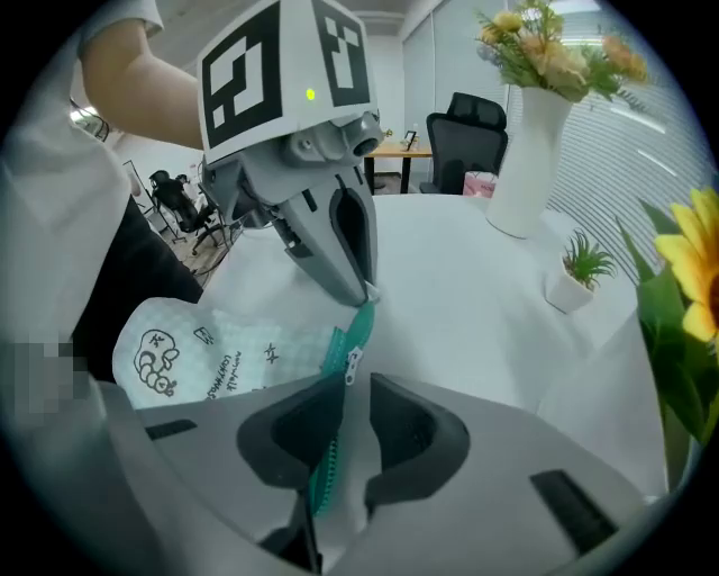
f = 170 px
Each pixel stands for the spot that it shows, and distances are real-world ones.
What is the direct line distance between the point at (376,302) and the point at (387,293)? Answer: approx. 1.6 cm
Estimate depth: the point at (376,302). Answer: approx. 16.2 cm
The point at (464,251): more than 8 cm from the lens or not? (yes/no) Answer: yes
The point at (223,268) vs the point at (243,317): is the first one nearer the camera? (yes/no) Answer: no
